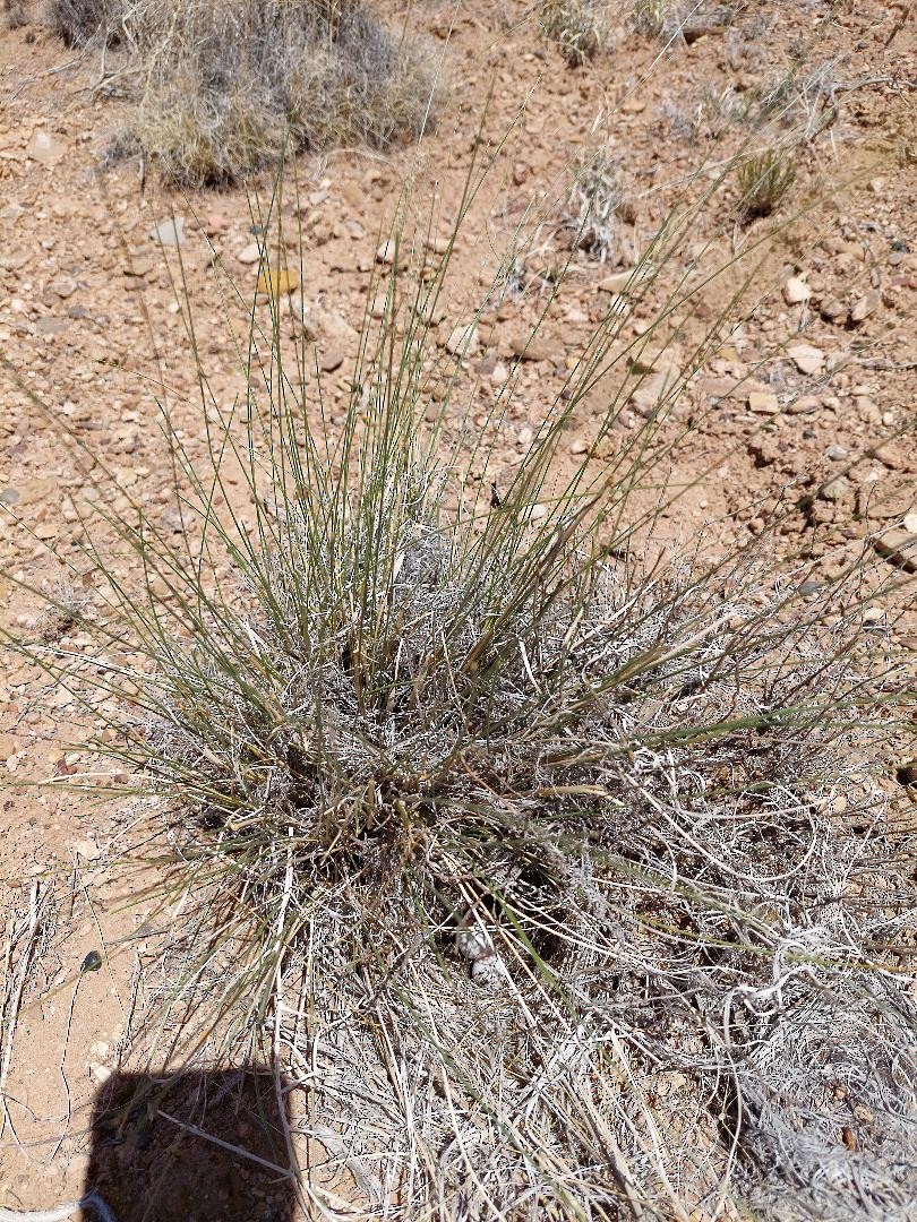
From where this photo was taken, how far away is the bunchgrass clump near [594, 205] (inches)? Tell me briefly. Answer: The range from the camera to the bunchgrass clump near [594, 205] is 38.3 inches.
